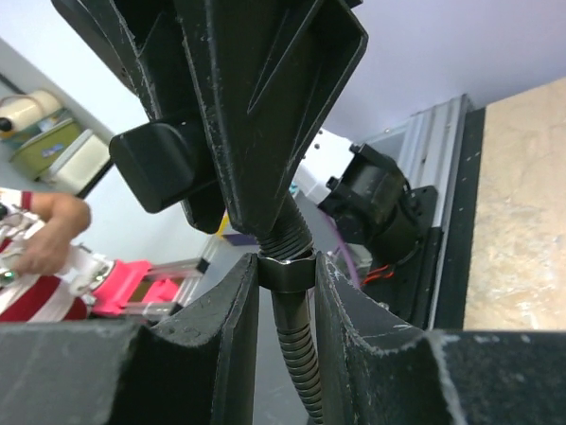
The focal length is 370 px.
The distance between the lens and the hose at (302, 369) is 0.15 m.
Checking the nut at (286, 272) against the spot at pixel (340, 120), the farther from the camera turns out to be the spot at pixel (340, 120).
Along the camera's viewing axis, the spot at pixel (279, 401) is 0.44 m out.
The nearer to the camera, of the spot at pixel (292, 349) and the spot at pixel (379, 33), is the spot at pixel (292, 349).
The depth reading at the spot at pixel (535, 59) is 0.51 m.
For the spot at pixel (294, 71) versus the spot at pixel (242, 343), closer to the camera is the spot at pixel (242, 343).
